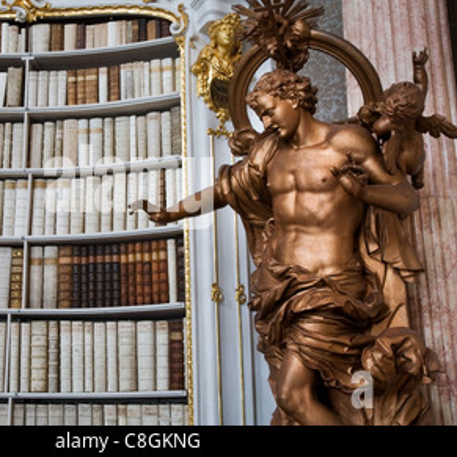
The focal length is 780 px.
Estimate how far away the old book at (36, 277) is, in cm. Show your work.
Edges: (36, 246), (35, 308)
Physical size ≈ 30.7 cm
Apparent size = sqrt((36 - 35)^2 + (308 - 246)^2) = 62 px
Distance = focal length * physical size / apparent size = 780 * 30.7 / 62 = 386.2 cm
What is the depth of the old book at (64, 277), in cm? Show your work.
Edges: (65, 246), (65, 308)
Physical size ≈ 30.8 cm
Apparent size = 308 - 246 = 62 px
Distance = focal length * physical size / apparent size = 780 * 30.8 / 62 = 387.5 cm
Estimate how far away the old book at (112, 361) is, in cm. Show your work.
Edges: (112, 321), (111, 392)
Physical size ≈ 33.3 cm
Apparent size = sqrt((112 - 111)^2 + (392 - 321)^2) = 71 px
Distance = focal length * physical size / apparent size = 780 * 33.3 / 71 = 365.8 cm
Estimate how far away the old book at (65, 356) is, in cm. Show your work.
Edges: (65, 320), (65, 392)
Physical size ≈ 34.2 cm
Apparent size = 392 - 320 = 72 px
Distance = focal length * physical size / apparent size = 780 * 34.2 / 72 = 370.5 cm
